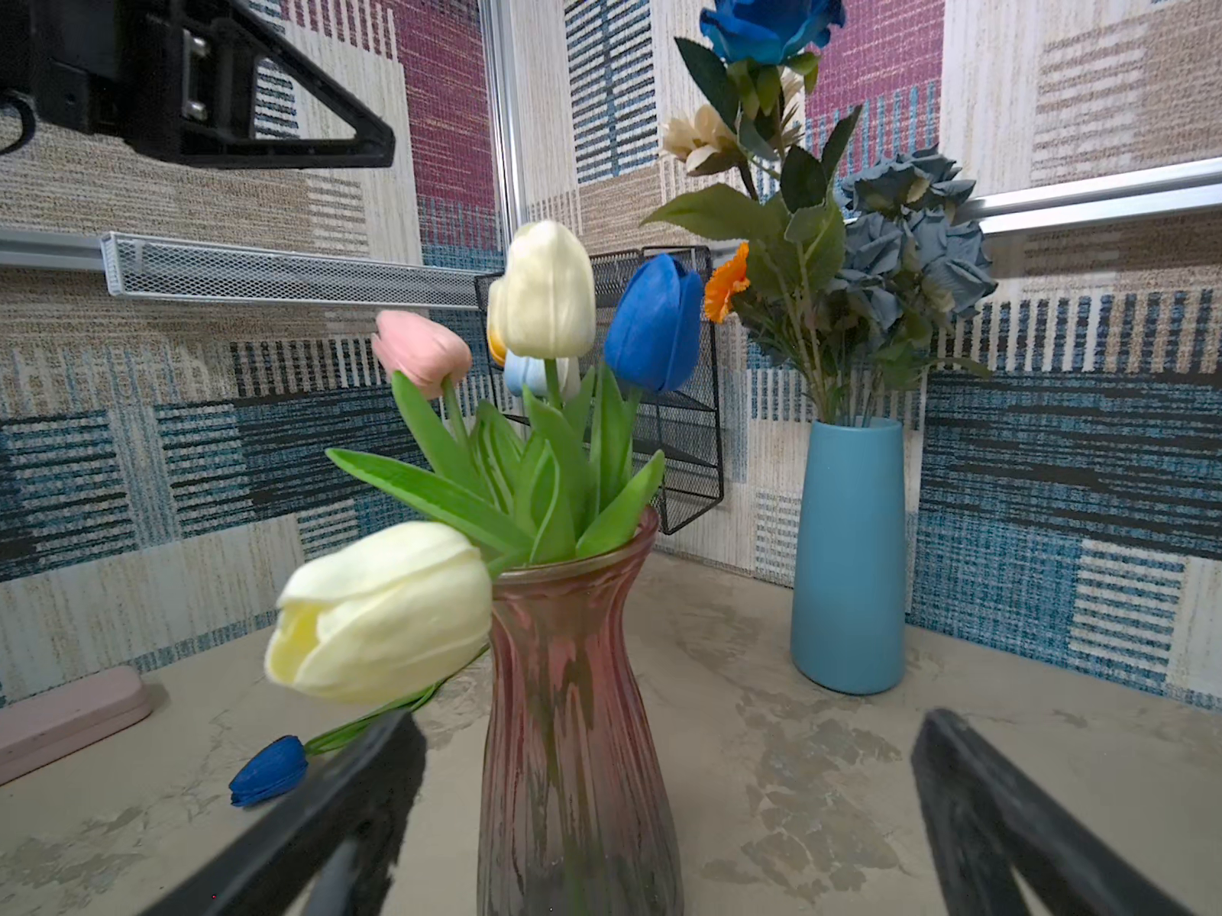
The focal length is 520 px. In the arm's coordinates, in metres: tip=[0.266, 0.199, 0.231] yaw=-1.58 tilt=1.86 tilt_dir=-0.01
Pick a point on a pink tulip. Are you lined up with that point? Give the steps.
Pink tulip: at (413, 345)
Spot straight below the gripper: below the picture
Offset right in the picture ≈ -0.107 m
Offset up in the picture ≈ 0.148 m
Picture right, in the arm's axes = (cos(yaw), sin(yaw)) = (cos(-1.58), sin(-1.58)) = (-0.009, -1.000)
Picture up, in the arm's axes = (-sin(yaw), cos(yaw)) = (1.000, -0.009)
Move = offset right * picture right + offset up * picture up = -0.107 * (-0.009, -1.000) + 0.148 * (1.000, -0.009) = (0.149, 0.106) m
Goal = tip + move = (0.266, 0.199) + (0.149, 0.106) = (0.415, 0.305) m
Distance to move = sqrt(0.149^2 + 0.106^2) = 0.183 m
Lined up (within 0.02 m)? 0.183 >= 0.02, so no
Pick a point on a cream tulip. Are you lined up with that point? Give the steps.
Cream tulip: at (388, 605)
Spot straight below the gripper: below the picture
Offset right in the picture ≈ -0.053 m
Offset up in the picture ≈ 0.013 m
Picture right, in the arm's axes = (cos(yaw), sin(yaw)) = (cos(-1.58), sin(-1.58)) = (-0.009, -1.000)
Picture up, in the arm's axes = (-sin(yaw), cos(yaw)) = (1.000, -0.009)
Move = offset right * picture right + offset up * picture up = -0.053 * (-0.009, -1.000) + 0.013 * (1.000, -0.009) = (0.013, 0.053) m
Goal = tip + move = (0.266, 0.199) + (0.013, 0.053) = (0.279, 0.252) m
Distance to move = sqrt(0.013^2 + 0.053^2) = 0.055 m
Lined up (within 0.02 m)? 0.055 >= 0.02, so no
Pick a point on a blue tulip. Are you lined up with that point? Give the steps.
Blue tulip: at (653, 345)
Spot straight below the gripper: below the picture
Offset right in the picture ≈ -0.001 m
Offset up in the picture ≈ 0.095 m
Picture right, in the arm's axes = (cos(yaw), sin(yaw)) = (cos(-1.58), sin(-1.58)) = (-0.009, -1.000)
Picture up, in the arm's axes = (-sin(yaw), cos(yaw)) = (1.000, -0.009)
Move = offset right * picture right + offset up * picture up = -0.001 * (-0.009, -1.000) + 0.095 * (1.000, -0.009) = (0.095, 0.000) m
Goal = tip + move = (0.266, 0.199) + (0.095, 0.000) = (0.361, 0.199) m
Distance to move = sqrt(0.095^2 + 0.000^2) = 0.095 m
Lined up (within 0.02 m)? 0.095 >= 0.02, so no
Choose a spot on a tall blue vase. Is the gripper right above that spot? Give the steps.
Tall blue vase: at (851, 523)
Spot straight below the gripper: below the picture
Offset right in the picture ≈ 0.149 m
Offset up in the picture ≈ 0.314 m
Picture right, in the arm's axes = (cos(yaw), sin(yaw)) = (cos(-1.58), sin(-1.58)) = (-0.009, -1.000)
Picture up, in the arm's axes = (-sin(yaw), cos(yaw)) = (1.000, -0.009)
Move = offset right * picture right + offset up * picture up = 0.149 * (-0.009, -1.000) + 0.314 * (1.000, -0.009) = (0.313, -0.152) m
Goal = tip + move = (0.266, 0.199) + (0.313, -0.152) = (0.579, 0.047) m
Distance to move = sqrt(0.313^2 + (-0.152)^2) = 0.348 m
Lined up (within 0.02 m)? 0.348 >= 0.02, so no
